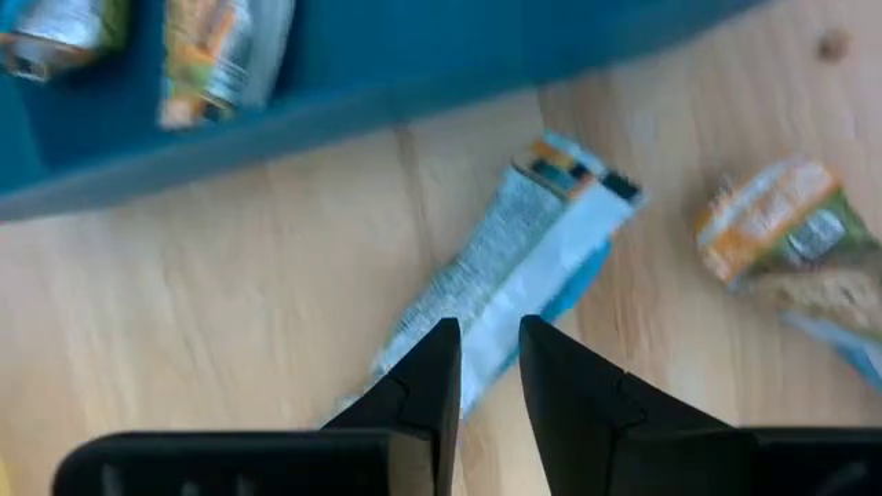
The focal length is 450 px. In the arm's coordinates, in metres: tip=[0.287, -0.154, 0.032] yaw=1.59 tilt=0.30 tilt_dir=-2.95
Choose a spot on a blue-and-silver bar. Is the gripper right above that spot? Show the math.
Blue-and-silver bar: at (513, 276)
Where the gripper would land: (484, 317)
Error right in the image ≈ 0.007 m
Error up in the image ≈ 0.012 m
Image right, in the arm's axes = (cos(yaw), sin(yaw)) = (cos(1.59), sin(1.59)) = (-0.019, 1.000)
Image up, in the arm's axes = (-sin(yaw), cos(yaw)) = (-1.000, -0.019)
Move = error right × image right + error up × image up = 0.007 × (-0.019, 1.000) + 0.012 × (-1.000, -0.019) = (-0.012, 0.007) m
New position = tip + move = (0.287, -0.154) + (-0.012, 0.007) = (0.275, -0.147) m
Distance to move = √((-0.012)² + 0.007²) = 0.014 m
Lined up (within 0.02 m)? 0.014 < 0.02, so yes
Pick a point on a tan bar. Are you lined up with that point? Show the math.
Tan bar: at (833, 296)
Where the gripper would land: (484, 317)
Error right in the image ≈ 0.088 m
Error up in the image ≈ 0.007 m
Image right, in the arm's axes = (cos(yaw), sin(yaw)) = (cos(1.59), sin(1.59)) = (-0.019, 1.000)
Image up, in the arm's axes = (-sin(yaw), cos(yaw)) = (-1.000, -0.019)
Move = error right × image right + error up × image up = 0.088 × (-0.019, 1.000) + 0.007 × (-1.000, -0.019) = (-0.009, 0.088) m
New position = tip + move = (0.287, -0.154) + (-0.009, 0.088) = (0.278, -0.066) m
Distance to move = √((-0.009)² + 0.088²) = 0.088 m
Lined up (within 0.02 m)? 0.088 ≥ 0.02, so no
